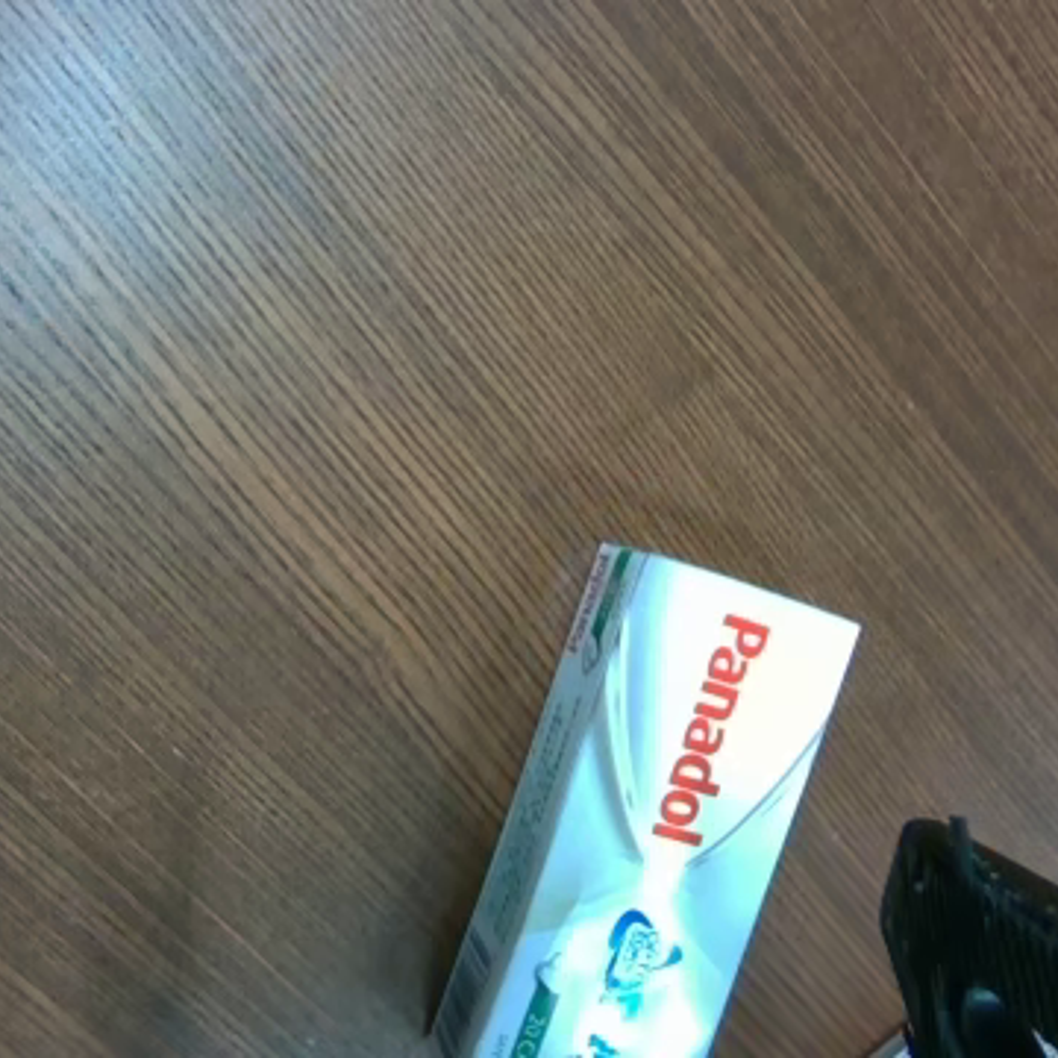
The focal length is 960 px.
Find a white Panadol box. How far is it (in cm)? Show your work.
Pixel: (703, 659)
Edges: (518, 792), (768, 878)
Apparent span = √((768 − 518)² + (878 − 792)²) = 264 px
Actual span ≈ 5.4 cm
Distance = focal length × actual span / apparent span = 960 × 5.4 / 264 = 19.6 cm
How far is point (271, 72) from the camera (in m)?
0.189
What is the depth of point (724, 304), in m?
0.210
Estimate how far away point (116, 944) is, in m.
0.197
